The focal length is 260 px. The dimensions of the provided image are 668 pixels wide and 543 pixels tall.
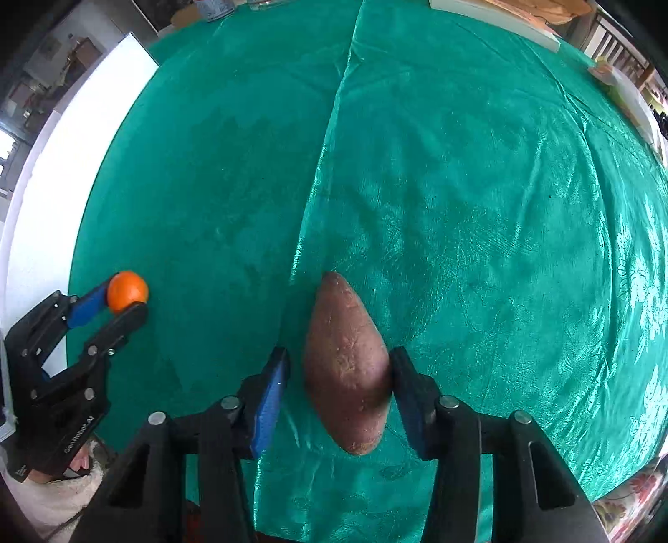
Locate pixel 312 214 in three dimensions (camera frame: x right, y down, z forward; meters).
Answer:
(-0.015, -0.042, 0.144)

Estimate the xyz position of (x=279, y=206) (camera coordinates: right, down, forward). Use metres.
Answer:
(-0.035, -0.049, 0.148)

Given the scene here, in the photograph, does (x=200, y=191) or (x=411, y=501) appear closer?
(x=411, y=501)

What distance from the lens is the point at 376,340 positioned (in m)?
0.108

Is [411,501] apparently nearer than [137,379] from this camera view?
Yes

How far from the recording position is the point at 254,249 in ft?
0.480

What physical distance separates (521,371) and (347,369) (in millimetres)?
107

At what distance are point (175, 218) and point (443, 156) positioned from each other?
0.630 feet

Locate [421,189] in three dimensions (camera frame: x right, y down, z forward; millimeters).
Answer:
(49, -58, 139)

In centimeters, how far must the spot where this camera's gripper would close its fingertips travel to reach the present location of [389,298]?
4.0

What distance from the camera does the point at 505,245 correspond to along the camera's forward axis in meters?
0.129

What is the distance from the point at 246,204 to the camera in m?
0.151

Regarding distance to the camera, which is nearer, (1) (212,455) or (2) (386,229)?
(1) (212,455)

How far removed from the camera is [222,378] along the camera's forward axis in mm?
139

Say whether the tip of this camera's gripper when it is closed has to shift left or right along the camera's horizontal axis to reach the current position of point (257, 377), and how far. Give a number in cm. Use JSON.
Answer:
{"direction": "left", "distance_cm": 3.3}

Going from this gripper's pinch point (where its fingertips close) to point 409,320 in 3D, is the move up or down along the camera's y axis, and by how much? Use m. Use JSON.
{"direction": "up", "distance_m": 0.019}

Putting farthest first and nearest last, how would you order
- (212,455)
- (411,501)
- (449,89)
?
1. (449,89)
2. (411,501)
3. (212,455)

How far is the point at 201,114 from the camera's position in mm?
173

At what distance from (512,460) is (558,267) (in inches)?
5.22

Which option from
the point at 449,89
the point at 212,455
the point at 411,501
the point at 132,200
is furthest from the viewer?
the point at 132,200

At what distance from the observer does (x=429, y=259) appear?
0.133 m

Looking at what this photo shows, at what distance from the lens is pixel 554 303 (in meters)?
0.120

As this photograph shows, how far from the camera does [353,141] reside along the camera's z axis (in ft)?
0.487

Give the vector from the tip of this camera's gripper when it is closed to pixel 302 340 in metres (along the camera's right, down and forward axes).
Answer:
(-0.021, -0.008, 0.007)

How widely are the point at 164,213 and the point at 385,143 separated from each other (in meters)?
0.170

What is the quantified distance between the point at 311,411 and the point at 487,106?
25.1cm

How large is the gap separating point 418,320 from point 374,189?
7.8 cm
